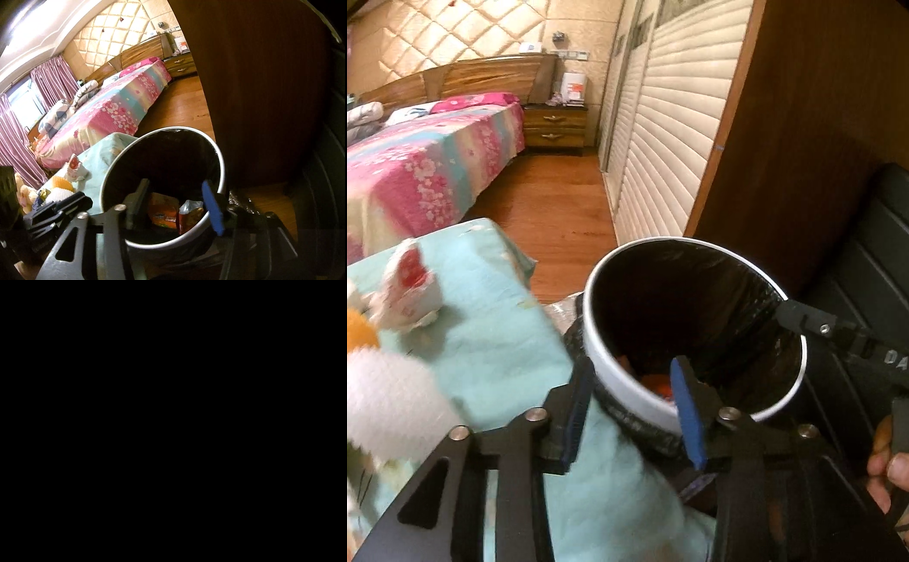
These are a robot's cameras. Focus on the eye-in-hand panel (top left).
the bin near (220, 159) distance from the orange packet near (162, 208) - 14.7 cm
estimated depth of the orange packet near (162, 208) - 22.1 cm
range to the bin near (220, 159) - 13.7 cm
